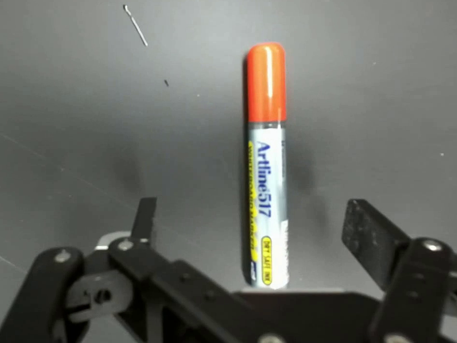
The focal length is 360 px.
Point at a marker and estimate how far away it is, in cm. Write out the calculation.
Pixel: (266, 72)
Opposite edges: (248, 166), (286, 165)
Span in the image = √((286 − 248)² + (166 − 165)²) = 38 px
True span ≈ 1.8 cm
Depth = focal length × true span / span in the image = 360 × 1.8 / 38 = 17.1 cm
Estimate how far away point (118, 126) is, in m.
0.184
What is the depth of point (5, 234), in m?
0.191
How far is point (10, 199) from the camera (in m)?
0.188
